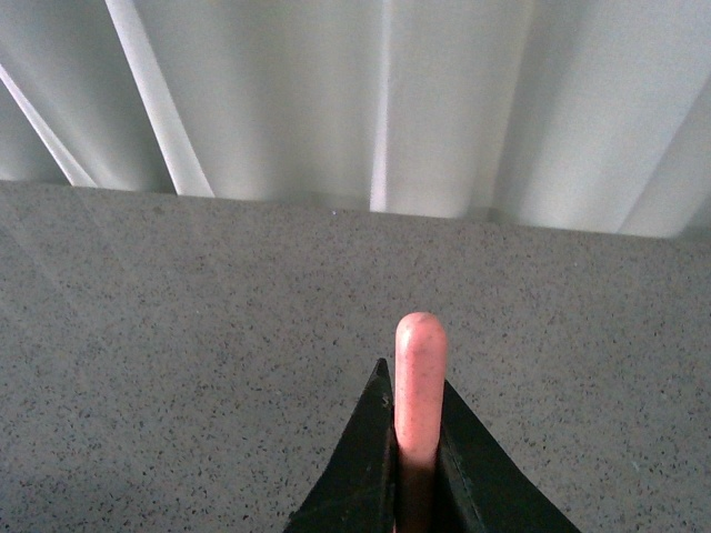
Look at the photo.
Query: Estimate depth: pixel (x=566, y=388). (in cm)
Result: approximately 29.6 cm
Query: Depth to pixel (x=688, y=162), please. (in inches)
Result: approximately 13.0 in
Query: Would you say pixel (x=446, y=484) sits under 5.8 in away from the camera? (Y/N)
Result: Y
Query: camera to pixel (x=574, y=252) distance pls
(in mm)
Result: approximately 376 mm
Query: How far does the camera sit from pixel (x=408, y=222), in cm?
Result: approximately 40.8 cm
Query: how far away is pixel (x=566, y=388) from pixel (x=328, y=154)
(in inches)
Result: approximately 11.3 in
